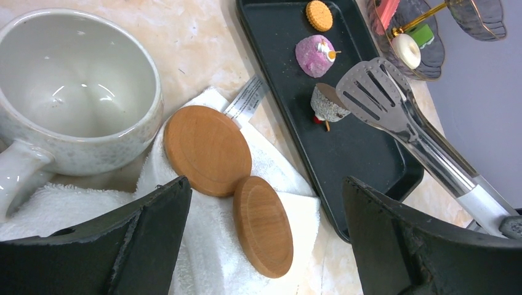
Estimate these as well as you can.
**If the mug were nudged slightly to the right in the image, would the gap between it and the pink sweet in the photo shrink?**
yes

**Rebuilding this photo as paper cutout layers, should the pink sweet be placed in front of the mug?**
no

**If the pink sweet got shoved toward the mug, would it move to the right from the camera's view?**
no

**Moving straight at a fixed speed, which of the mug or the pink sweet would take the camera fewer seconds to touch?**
the mug

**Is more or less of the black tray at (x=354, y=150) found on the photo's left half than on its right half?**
less

